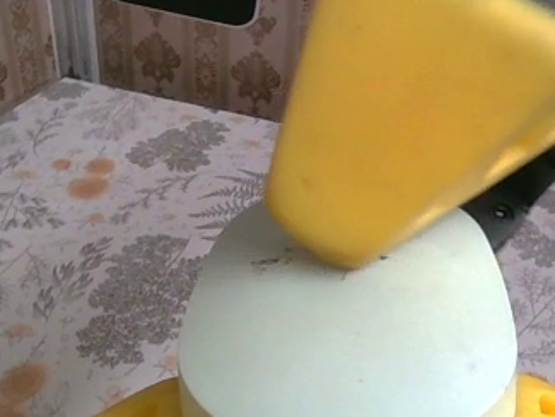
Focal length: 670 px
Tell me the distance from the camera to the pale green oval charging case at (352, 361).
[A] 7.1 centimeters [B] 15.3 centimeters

A

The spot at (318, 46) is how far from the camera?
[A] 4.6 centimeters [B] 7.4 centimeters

B

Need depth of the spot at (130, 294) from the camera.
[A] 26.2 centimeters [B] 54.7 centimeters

B

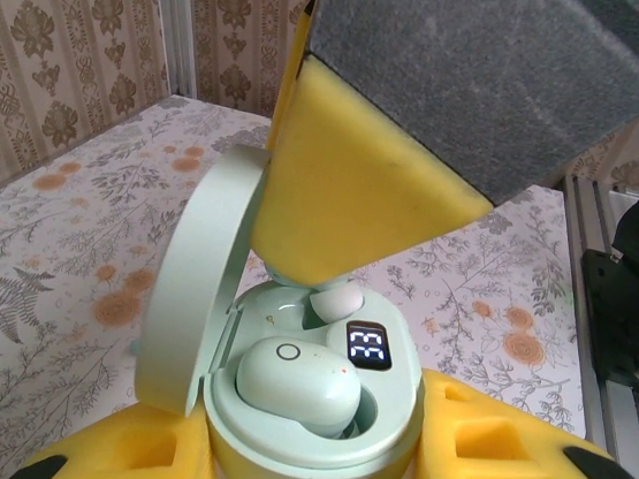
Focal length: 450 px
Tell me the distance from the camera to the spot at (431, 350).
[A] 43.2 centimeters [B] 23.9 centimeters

A

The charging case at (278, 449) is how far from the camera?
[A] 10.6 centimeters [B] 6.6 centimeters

B

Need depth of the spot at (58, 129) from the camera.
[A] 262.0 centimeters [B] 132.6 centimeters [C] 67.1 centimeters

C

